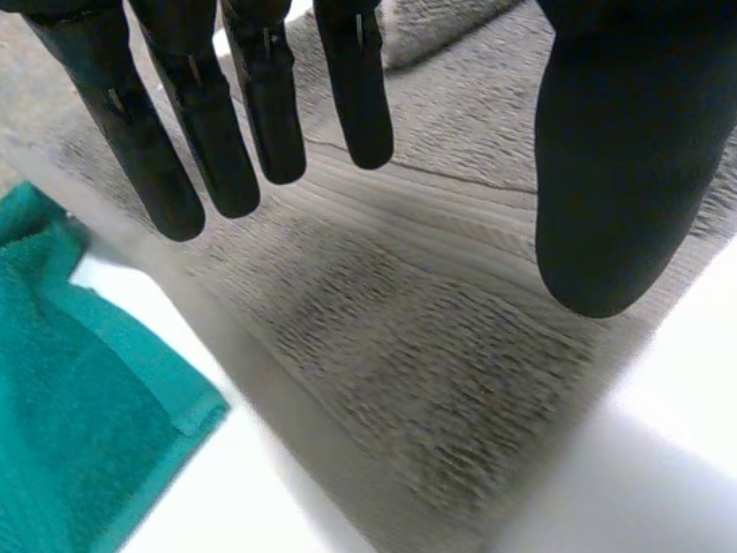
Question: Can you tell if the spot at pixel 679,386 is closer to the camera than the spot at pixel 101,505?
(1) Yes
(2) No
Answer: (1)

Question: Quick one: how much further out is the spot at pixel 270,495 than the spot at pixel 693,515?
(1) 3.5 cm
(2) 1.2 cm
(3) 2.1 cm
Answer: (1)

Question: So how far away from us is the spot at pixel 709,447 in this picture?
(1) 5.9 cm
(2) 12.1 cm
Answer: (2)

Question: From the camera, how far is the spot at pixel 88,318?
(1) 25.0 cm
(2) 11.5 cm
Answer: (1)

